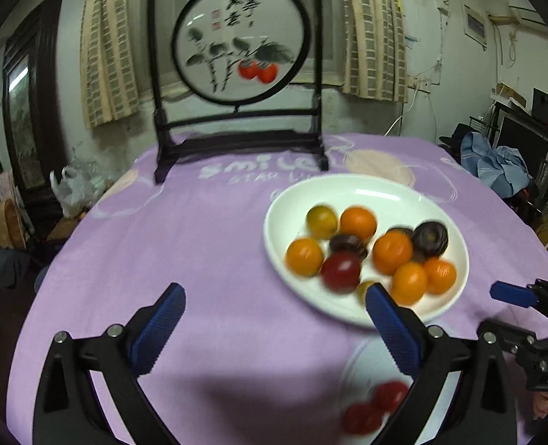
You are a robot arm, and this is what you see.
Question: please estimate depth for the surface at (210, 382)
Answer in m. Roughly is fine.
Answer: ~0.14 metres.

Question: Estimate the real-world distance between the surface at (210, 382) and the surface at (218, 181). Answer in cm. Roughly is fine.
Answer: ~32 centimetres.

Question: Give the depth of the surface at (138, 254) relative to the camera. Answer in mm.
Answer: ~240 millimetres.

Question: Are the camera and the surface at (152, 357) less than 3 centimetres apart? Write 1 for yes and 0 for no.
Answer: 0

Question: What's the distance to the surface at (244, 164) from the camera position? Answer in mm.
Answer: ~434 millimetres.

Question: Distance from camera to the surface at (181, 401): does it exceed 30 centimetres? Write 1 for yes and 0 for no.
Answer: 0

